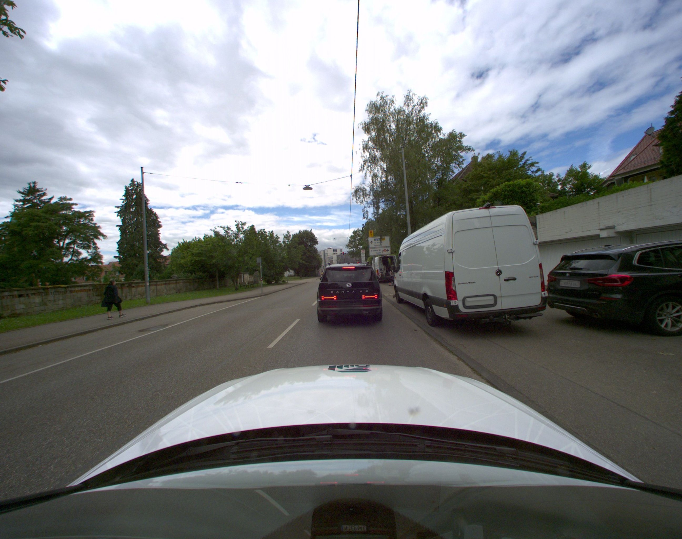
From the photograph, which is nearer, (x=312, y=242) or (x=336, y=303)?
(x=336, y=303)

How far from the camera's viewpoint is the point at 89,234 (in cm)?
4043

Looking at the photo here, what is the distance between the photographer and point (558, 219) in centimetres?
1111

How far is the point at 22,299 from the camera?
1187 centimetres

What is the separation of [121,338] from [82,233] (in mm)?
45644

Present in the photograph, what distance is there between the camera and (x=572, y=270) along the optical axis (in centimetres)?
533

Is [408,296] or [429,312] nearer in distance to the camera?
[429,312]

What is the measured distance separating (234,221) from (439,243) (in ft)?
70.2

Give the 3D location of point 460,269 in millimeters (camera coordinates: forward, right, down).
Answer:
(5086, 2291, 27)

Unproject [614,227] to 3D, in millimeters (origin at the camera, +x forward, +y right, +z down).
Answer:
(8802, 9278, -1387)

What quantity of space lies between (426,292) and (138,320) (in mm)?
11441

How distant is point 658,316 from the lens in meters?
4.52

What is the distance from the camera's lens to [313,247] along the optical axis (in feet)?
201

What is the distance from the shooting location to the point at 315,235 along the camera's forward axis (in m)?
62.4

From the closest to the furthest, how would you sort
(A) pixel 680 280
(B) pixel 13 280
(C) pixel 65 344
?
(A) pixel 680 280
(C) pixel 65 344
(B) pixel 13 280

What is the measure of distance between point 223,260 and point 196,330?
17.8 m

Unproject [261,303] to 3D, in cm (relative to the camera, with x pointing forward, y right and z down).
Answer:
(1367, -450, 187)

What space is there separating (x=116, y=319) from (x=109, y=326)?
1.54 metres

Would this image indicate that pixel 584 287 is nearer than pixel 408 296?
Yes

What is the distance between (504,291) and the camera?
5028 millimetres

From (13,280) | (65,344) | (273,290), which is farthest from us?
(13,280)

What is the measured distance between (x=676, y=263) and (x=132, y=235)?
58.8m

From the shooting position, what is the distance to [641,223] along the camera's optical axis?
8.01m
